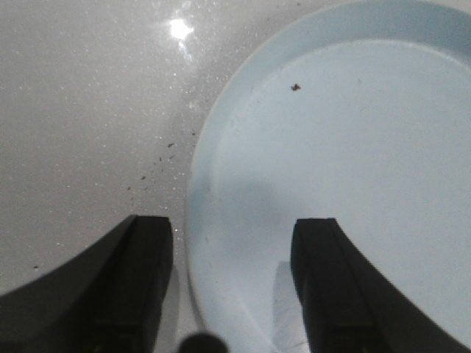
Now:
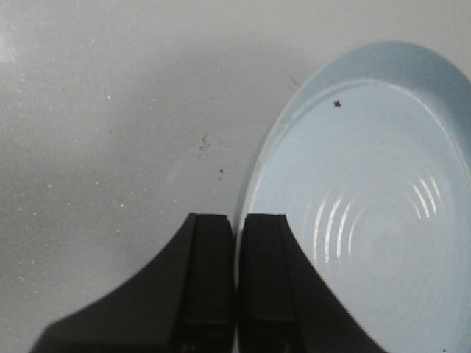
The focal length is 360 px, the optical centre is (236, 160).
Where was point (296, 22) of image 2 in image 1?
out of view
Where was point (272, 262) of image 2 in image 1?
on the gripper
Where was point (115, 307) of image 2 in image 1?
on the gripper
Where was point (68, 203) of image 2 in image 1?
out of view
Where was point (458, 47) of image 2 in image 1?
out of view
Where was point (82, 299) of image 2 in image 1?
out of view
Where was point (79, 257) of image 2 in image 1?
out of view
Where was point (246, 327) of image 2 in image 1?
on the gripper
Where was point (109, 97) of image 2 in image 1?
out of view
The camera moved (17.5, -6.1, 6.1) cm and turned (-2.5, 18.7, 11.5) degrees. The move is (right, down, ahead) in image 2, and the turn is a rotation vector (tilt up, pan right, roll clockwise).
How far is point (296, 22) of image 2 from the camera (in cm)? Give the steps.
Same point in image 1: out of view, so can't triangulate
Estimated depth ≈ 22.5 cm
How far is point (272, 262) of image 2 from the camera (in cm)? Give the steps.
Same point in image 1: it moves with the camera, so can't triangulate
Estimated depth ≈ 9.1 cm
